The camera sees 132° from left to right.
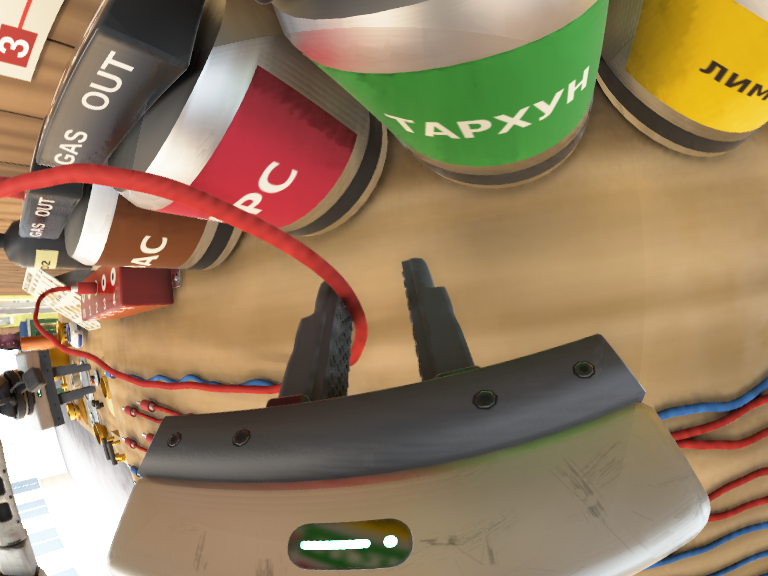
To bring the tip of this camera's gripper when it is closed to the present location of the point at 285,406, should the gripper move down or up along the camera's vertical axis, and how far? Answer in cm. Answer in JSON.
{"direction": "down", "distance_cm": 2.7}

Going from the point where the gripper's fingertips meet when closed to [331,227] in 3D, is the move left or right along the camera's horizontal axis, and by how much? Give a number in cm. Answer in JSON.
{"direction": "left", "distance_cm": 3.3}

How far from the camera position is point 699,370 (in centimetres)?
12.9

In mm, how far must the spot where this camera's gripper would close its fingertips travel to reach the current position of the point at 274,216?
75

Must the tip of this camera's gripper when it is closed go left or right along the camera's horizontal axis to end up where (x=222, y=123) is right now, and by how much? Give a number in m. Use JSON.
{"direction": "left", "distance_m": 0.058}

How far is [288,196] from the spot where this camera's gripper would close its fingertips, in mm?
67

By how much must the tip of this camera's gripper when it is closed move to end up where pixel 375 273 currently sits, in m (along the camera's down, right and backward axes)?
(-0.009, -0.002, -0.068)

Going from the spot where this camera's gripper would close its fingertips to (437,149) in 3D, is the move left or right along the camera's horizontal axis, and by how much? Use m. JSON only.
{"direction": "right", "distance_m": 0.027}

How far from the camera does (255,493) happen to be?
4.8cm

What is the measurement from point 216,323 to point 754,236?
0.44 m

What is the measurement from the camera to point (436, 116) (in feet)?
0.34

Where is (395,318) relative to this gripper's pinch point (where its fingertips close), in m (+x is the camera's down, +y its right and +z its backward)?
(0.020, 0.011, -0.062)

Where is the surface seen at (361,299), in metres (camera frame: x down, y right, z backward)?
(0.008, -0.015, -0.225)

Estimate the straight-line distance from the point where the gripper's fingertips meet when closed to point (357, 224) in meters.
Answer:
0.09

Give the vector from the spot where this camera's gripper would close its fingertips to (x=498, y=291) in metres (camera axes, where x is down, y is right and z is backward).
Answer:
(0.003, 0.070, -0.034)

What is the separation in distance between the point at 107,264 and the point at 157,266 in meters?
0.05

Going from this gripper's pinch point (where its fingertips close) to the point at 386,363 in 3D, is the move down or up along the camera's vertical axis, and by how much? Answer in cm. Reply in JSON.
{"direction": "down", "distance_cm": 5.1}

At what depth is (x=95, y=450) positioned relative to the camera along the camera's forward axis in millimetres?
3056

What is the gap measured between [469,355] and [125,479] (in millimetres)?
4320

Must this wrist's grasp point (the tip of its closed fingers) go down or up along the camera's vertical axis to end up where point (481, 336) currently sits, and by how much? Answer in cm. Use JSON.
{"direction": "down", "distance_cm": 2.9}
